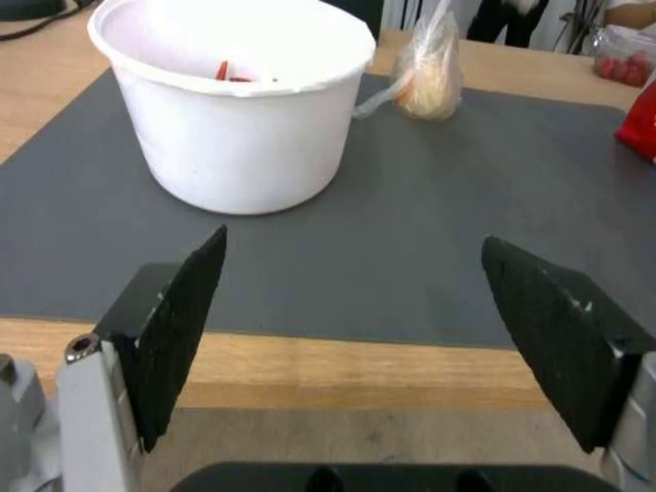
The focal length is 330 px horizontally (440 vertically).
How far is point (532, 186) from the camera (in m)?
0.359
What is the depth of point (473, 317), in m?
0.235
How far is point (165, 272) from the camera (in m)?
0.095
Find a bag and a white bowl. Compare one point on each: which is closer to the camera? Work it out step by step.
Bag: at (427, 77), depth ≈ 40.9 cm
White bowl: at (236, 147), depth ≈ 22.9 cm
Comparison: 22.9 < 40.9
Answer: white bowl
